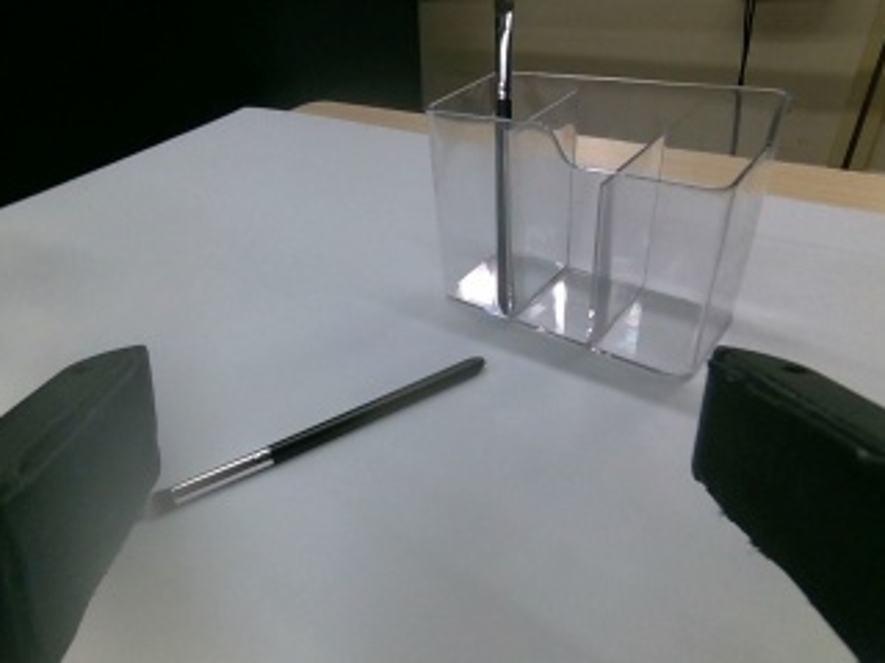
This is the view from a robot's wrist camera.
Width-wise, the organizer comes in at five inches.
